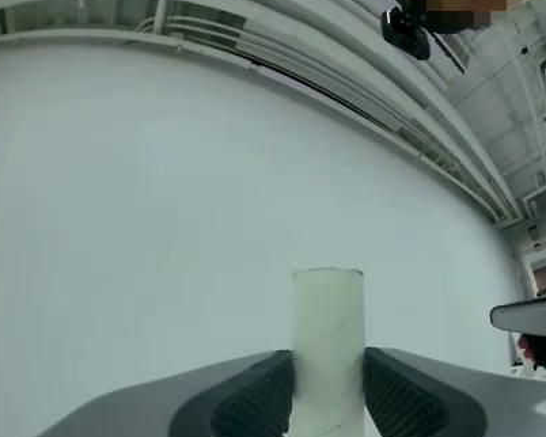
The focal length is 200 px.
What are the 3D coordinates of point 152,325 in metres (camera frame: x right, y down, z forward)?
(-0.297, 0.236, 0.436)

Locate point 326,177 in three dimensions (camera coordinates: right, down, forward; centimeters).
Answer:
(23.6, -19.3, 90.8)

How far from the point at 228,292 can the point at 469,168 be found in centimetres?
216.5

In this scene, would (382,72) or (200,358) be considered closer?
(200,358)

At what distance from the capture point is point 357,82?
3.471 ft

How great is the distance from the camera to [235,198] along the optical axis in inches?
27.30

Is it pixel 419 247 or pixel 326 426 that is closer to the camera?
pixel 326 426

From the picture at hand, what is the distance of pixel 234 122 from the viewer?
0.865 m

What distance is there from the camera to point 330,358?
0.086m

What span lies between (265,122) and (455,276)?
1.475 metres

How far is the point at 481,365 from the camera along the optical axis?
2.168 feet

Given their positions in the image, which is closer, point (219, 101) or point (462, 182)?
point (219, 101)

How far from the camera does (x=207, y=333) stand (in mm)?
466

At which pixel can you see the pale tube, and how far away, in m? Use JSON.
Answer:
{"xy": [329, 358], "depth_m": 0.086}

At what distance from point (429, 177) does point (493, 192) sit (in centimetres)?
117.6

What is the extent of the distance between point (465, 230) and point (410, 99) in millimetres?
1317

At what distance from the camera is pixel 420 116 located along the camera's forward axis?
3.496ft

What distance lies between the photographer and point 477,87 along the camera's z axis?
102.8 centimetres
